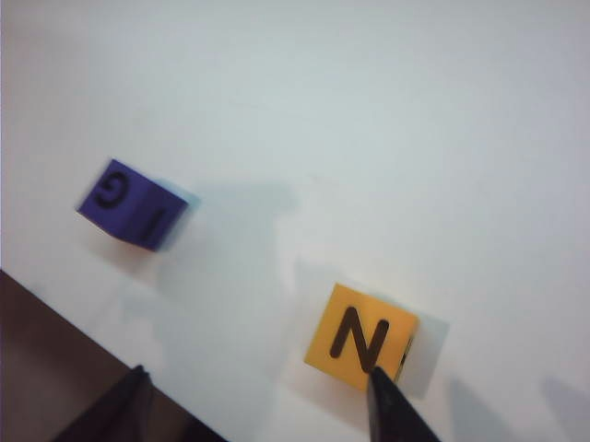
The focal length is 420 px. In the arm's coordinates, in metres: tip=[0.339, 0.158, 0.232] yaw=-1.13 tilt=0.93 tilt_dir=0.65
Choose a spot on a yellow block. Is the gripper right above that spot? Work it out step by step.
Yellow block: pixel (361, 337)
Spot straight below the gripper: (359, 379)
Error right in the image ≈ 0.002 m
Error up in the image ≈ 0.022 m
Image right, in the arm's axes = (cos(yaw), sin(yaw)) = (cos(-1.13), sin(-1.13)) = (0.427, -0.904)
Image up, in the arm's axes = (-sin(yaw), cos(yaw)) = (0.904, 0.427)
Move = error right · image right + error up · image up = 0.002 · (0.427, -0.904) + 0.022 · (0.904, 0.427) = (0.021, 0.008) m
Target = tip + move = (0.339, 0.158) + (0.021, 0.008) = (0.360, 0.166) m
Distance to move = √(0.021² + 0.008²) = 0.022 m
Lined up (within 0.02 m)? 0.022 ≥ 0.02, so no
